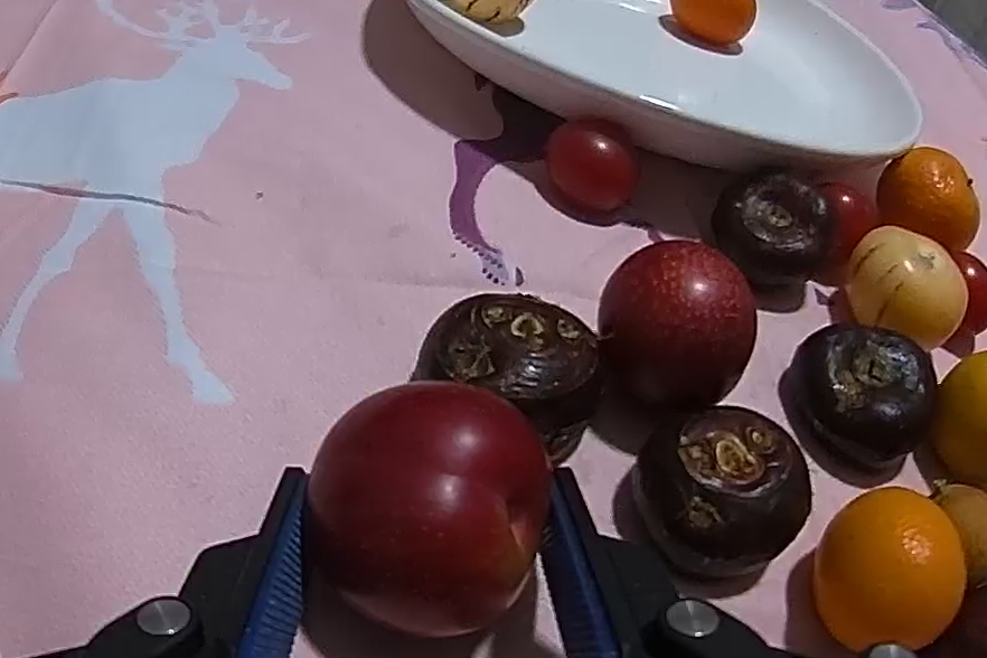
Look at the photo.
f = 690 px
[request] Locate the tan fruit at 973,508 first; is the red apple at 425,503 on its left or right side in the image?
[reply] left
[request] Does the width of the red apple fall short of 8.6 cm?
[reply] yes
[request] quick one: does the white plate at 805,94 move right or left to get to the red apple?
[reply] left
[request] To land on the tan fruit at 973,508, should the white plate at 805,94 move up or down on screen?
[reply] down
[request] How does the tan fruit at 973,508 compare with the white plate at 805,94 in distance from the camera? Answer farther or closer.
[reply] closer
[request] On screen, must the white plate at 805,94 move down or up to reach the red apple?
[reply] down
[request] to bring the red apple to the white plate at 805,94, closer to camera or farther from camera?
[reply] farther
